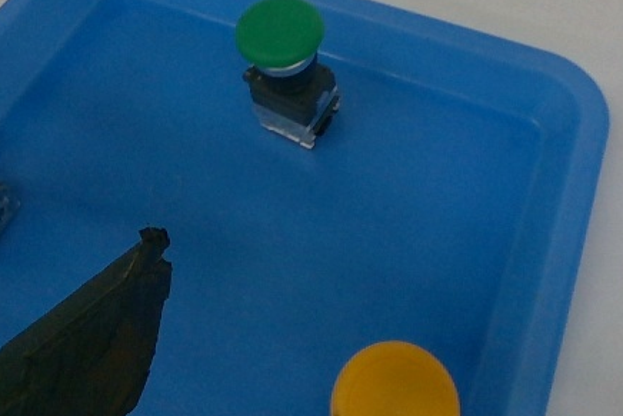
How far is the fingertip position from the yellow button at (x=395, y=400), in m? about 0.091 m
Please report the left/right offset of the green button at (x=279, y=32) from the gripper. Report lengths in m. left 0.042 m
Along the approach axis only, how far from the fingertips to the green button at (x=279, y=32), in m? about 0.157 m
